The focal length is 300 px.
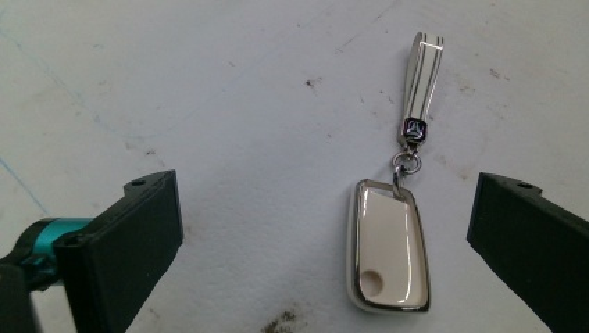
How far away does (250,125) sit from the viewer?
7.74 inches

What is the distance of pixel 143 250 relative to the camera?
7.2cm

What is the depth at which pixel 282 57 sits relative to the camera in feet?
0.731

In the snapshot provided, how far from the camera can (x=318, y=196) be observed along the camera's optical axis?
0.591 feet

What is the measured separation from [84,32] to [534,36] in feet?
1.176

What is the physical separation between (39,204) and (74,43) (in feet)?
0.397

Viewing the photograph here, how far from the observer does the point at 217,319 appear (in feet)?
0.491

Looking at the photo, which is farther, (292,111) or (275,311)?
(292,111)

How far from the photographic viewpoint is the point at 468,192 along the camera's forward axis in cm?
18.8

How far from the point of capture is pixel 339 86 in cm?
21.5

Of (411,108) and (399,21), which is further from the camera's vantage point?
(399,21)

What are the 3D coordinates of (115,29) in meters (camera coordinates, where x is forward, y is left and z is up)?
(0.223, 0.133, 0.102)

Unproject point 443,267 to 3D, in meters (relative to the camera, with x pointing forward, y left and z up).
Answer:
(0.168, -0.084, -0.056)

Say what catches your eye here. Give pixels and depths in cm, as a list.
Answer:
- key fob [389, 250]: 15.5 cm
- white bench [210, 90]: 20.6 cm

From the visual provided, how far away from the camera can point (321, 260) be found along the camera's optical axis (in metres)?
0.165

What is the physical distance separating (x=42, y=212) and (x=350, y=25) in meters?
0.244

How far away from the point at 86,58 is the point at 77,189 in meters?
0.099

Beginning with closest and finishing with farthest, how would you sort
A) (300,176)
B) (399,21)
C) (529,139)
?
(300,176)
(529,139)
(399,21)
